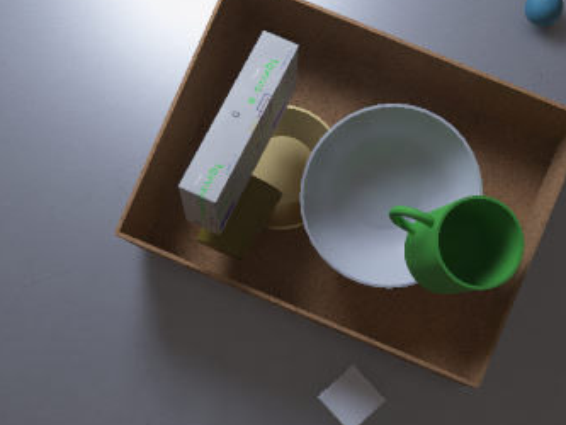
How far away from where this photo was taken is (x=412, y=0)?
106.2 cm

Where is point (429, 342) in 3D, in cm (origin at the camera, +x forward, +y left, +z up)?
(99.3, -16.5, -14.7)

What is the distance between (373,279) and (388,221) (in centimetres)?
7.5

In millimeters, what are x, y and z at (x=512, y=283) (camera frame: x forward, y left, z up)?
(915, -239, -73)

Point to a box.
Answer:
(240,133)

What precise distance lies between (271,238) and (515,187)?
286 mm

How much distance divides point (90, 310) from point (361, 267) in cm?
31.8

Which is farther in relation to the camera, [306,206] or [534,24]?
[534,24]

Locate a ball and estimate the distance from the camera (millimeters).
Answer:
(544, 7), 1007 millimeters

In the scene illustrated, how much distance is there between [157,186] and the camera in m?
0.988

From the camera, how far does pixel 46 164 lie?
1.060 m

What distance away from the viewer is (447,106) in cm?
103.5

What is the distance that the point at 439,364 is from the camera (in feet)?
3.242

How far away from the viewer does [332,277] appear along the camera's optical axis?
1012 mm

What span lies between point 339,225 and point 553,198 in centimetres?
22.7

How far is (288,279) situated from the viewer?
1016 millimetres

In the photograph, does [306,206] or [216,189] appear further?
[306,206]

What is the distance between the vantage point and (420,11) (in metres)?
1.059

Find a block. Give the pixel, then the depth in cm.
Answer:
(352, 398), 94.1 cm
